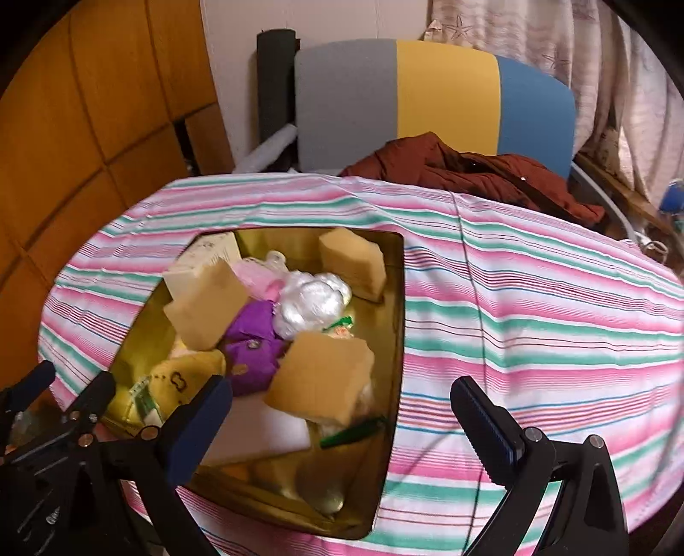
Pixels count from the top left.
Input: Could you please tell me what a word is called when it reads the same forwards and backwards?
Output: A word that reads the same in both directions is called a palindrome.
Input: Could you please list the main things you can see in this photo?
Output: Robot grippers, a gold-coloured tray of assorted items, a striped cloth, a chair, a reddish-brown garment, a curtain
Input: Compute the depth of the chair at (427,93) in camera coordinates.
Output: Maybe 0.655 meters.
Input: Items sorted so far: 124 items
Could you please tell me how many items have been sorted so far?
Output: So far, 124 items have been sorted.
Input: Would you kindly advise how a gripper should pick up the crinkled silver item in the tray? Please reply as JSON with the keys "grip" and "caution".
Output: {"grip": "close slowly with light, even pressure", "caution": "avoid squeezing hard, as the surface may crumple, and watch for neighbouring items"}
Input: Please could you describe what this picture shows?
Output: Two black gripper arms reach over a table with a striped cloth, where a shiny tray holds a mix of blocks and soft or wrapped items, with a chair behind.
Input: please estimate depth for the tan sponge at (321,376)
Output: 0.170 meters or so.
